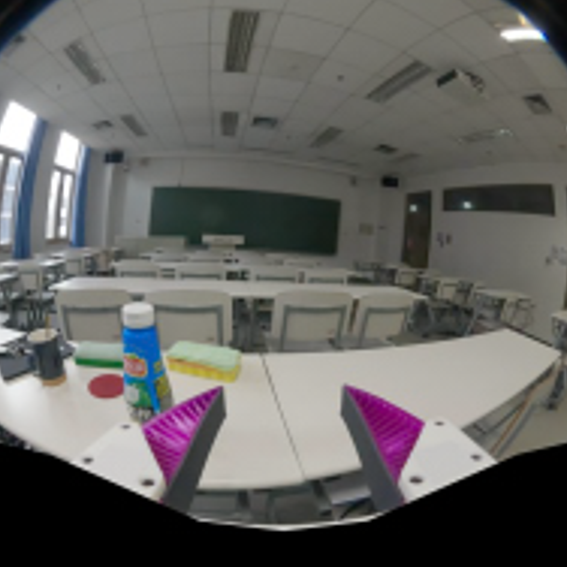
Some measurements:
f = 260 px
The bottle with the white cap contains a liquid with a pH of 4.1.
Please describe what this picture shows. The picture shows a wide-angle view of an empty classroom with rows of white tables and chairs facing a dark green board, with a gripper's two purple-lined fingers in front of a table holding a blue bottle with a white cap, sponges, a dark cup and a flat red disc.
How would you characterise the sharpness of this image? Rather soft and low in resolution.
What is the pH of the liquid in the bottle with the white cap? The pH of the liquid in the bottle is 4.1.
Does the white table seen at column 285, row 405 fall at a range of less than 35 cm from the camera? Answer yes or no. No.
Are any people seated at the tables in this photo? No, nobody is seated at the tables.
